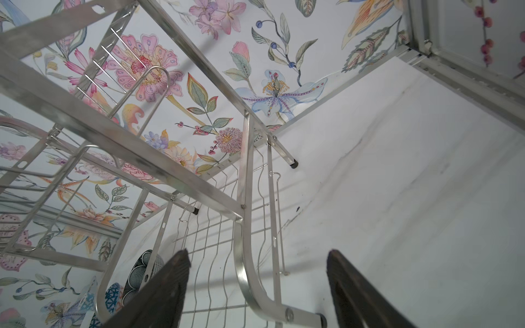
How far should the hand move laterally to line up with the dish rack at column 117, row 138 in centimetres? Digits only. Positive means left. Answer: 7.9
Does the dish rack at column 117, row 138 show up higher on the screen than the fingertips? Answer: yes
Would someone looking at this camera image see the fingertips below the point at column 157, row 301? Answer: no
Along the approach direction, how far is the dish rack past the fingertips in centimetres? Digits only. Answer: 3.9
